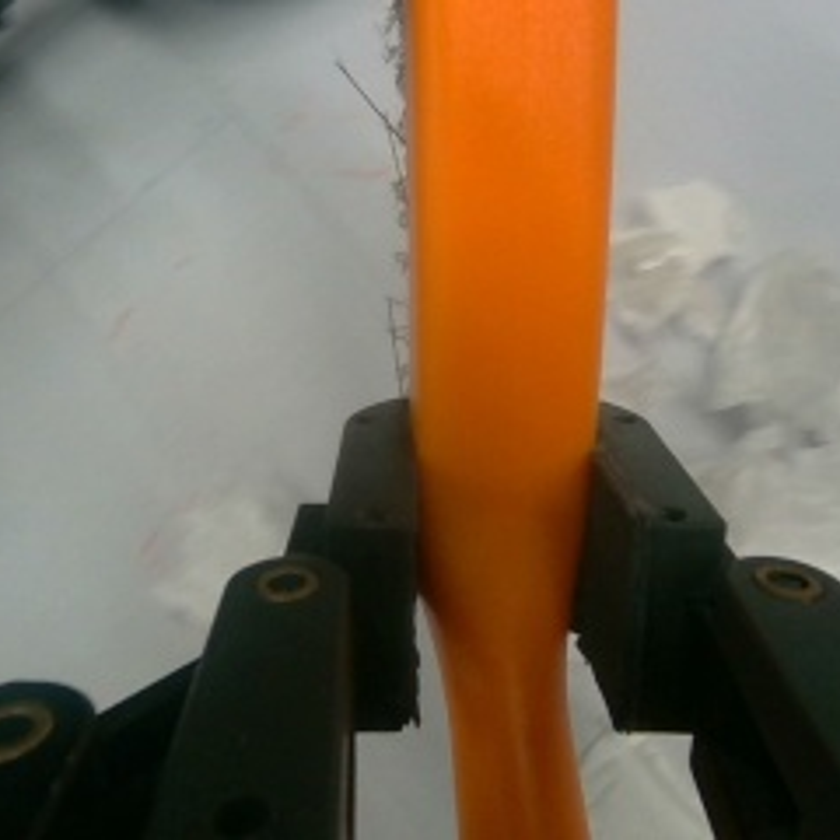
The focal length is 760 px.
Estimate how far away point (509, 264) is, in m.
0.08
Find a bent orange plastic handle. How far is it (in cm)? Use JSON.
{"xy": [509, 57], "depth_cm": 7.8}
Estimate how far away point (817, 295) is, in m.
0.21
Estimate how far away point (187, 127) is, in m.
0.29
